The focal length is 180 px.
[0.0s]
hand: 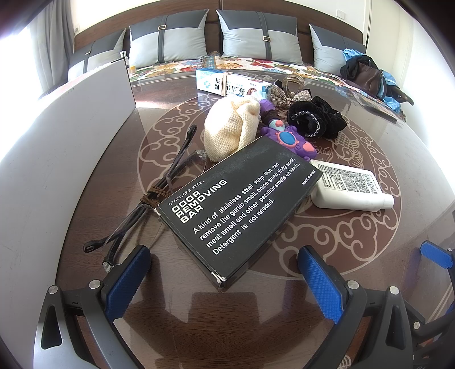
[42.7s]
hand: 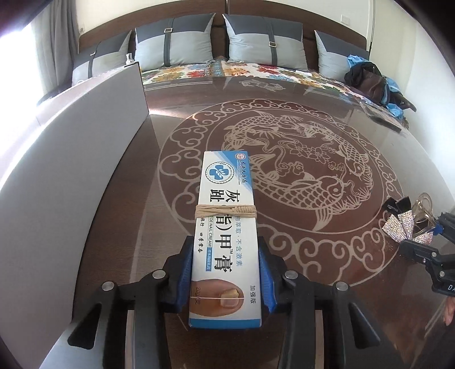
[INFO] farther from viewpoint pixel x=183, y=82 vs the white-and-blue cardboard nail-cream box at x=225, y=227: pixel x=183, y=82
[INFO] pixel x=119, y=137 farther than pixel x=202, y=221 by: 68 mm
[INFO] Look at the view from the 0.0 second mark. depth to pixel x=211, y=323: 87 mm
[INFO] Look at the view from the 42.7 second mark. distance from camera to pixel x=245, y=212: 118 mm
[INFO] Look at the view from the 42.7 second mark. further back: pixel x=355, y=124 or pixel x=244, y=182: pixel x=355, y=124
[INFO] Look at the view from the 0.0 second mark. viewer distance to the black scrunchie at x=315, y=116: 153 mm
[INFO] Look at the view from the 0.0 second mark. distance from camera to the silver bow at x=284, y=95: 227 mm
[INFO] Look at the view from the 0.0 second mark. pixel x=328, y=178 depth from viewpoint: 132 mm
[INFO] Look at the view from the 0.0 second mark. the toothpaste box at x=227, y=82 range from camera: 237 mm
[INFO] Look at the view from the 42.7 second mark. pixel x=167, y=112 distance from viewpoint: 264 mm
